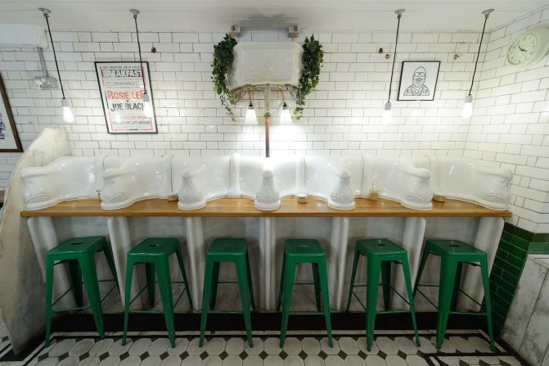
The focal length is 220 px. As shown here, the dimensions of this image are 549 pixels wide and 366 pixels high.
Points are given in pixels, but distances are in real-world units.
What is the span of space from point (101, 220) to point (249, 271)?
66.6 inches

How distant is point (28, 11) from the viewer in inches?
84.0

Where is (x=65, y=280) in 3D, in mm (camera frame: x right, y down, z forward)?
(-2250, 1046, 2336)

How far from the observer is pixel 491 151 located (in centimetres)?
243

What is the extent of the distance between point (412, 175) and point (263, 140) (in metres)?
1.75

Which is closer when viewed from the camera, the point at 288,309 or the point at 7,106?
the point at 288,309

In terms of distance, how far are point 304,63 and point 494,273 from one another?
292 centimetres

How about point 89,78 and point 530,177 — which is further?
point 89,78

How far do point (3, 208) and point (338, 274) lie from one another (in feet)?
10.2

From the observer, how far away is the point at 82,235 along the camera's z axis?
236cm

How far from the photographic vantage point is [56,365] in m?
1.93

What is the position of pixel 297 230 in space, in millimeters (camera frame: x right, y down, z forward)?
(254, 525, 2408)

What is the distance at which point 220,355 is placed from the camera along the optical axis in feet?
6.59

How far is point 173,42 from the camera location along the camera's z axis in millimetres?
2570

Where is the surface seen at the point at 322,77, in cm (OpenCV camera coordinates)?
(59, -129, 266)

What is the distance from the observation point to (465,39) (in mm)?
2570

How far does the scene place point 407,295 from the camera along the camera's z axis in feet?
7.65

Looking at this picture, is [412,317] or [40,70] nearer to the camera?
[412,317]

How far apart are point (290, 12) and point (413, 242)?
8.59 ft

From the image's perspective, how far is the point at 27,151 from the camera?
2.17 m

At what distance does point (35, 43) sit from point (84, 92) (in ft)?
1.91
